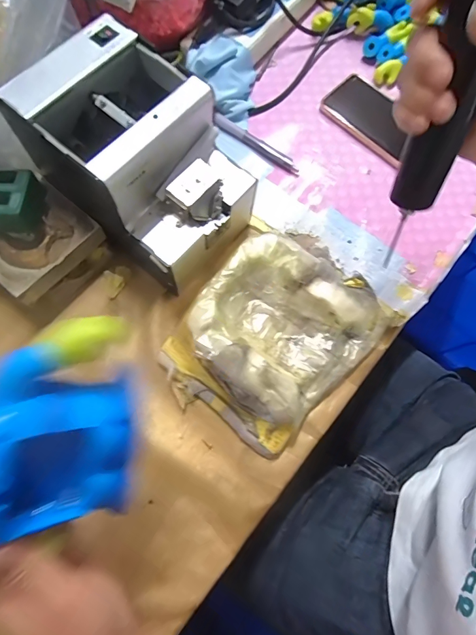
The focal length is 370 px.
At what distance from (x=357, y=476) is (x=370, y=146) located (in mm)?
404

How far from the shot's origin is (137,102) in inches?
14.54

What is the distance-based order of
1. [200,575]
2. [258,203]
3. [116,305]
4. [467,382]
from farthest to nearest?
[467,382]
[258,203]
[116,305]
[200,575]

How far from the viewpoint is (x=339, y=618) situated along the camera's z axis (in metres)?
0.379

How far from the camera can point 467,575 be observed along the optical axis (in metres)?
0.223

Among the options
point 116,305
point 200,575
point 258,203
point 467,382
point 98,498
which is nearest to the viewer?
point 98,498

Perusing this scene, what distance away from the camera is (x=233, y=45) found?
479 millimetres

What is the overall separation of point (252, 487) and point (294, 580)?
0.454 ft

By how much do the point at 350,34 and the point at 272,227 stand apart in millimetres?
354

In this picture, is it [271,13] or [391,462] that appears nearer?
[391,462]

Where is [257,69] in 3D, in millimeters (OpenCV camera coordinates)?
(28, -343, 523)

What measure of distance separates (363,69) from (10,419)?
1.984 feet

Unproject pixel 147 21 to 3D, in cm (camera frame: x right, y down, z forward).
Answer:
(-11.2, -36.4, 46.7)

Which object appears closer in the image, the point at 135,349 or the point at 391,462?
the point at 135,349

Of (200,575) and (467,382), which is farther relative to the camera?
(467,382)

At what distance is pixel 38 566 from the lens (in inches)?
7.61

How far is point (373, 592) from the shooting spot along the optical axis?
36.6cm

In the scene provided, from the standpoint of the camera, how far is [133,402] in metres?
0.210

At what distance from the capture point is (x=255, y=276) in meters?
0.380

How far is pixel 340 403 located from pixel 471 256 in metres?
0.321

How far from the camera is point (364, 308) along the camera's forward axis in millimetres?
373

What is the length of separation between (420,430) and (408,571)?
0.153 meters

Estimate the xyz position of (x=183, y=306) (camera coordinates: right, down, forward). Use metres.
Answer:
(-0.059, -0.012, 0.406)
